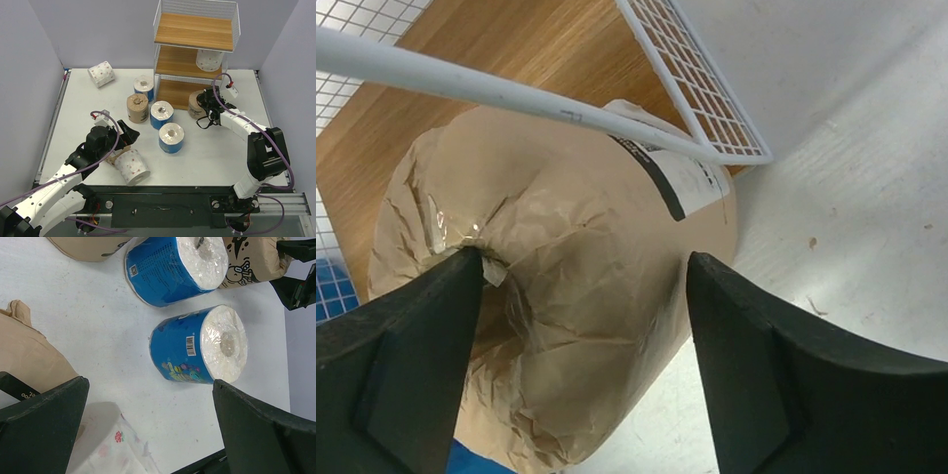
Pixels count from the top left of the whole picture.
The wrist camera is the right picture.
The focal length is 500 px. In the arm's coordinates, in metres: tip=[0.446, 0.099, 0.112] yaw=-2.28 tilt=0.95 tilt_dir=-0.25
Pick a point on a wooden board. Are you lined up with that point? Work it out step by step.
Wooden board: pixel (501, 29)
Where the gripper would land if lowered straight down: (582, 259)
Error right in the image ~ -0.112 m
Error up in the image ~ 0.106 m
Image right, in the arm's axes = (cos(yaw), sin(yaw)) = (cos(-2.28), sin(-2.28)) = (-0.651, -0.759)
Image up, in the arm's axes = (-sin(yaw), cos(yaw)) = (0.759, -0.651)
Move = error right * image right + error up * image up = -0.112 * (-0.651, -0.759) + 0.106 * (0.759, -0.651) = (0.153, 0.016) m
New position = tip + move = (0.446, 0.099) + (0.153, 0.016) = (0.599, 0.115) m
Distance to move = sqrt(0.153**2 + 0.016**2) = 0.154 m
Lined up (within 0.02 m)? 0.154 >= 0.02, so no
